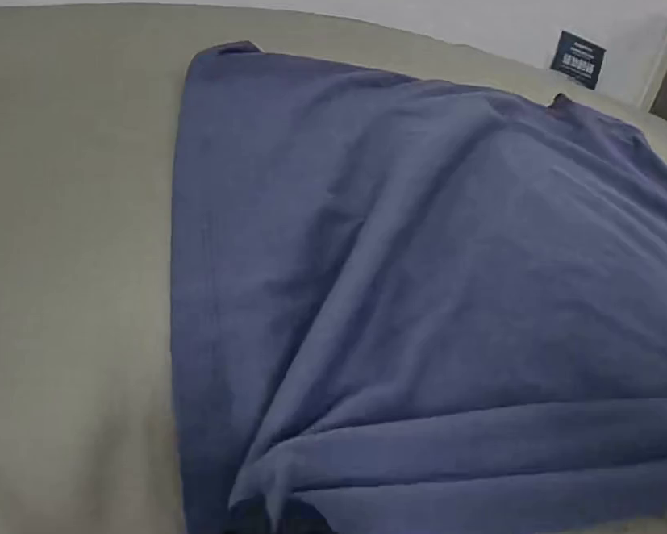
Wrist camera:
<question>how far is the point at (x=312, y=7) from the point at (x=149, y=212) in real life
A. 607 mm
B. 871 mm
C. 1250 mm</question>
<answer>B.</answer>
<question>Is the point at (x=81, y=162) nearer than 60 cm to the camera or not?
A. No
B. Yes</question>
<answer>B.</answer>
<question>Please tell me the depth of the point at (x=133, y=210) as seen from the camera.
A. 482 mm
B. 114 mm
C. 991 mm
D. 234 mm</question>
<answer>D.</answer>
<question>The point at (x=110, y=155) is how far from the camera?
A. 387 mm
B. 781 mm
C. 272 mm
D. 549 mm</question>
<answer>C.</answer>
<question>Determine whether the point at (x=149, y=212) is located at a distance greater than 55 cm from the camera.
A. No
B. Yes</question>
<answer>A.</answer>
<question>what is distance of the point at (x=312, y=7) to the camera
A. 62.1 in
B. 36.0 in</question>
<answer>B.</answer>
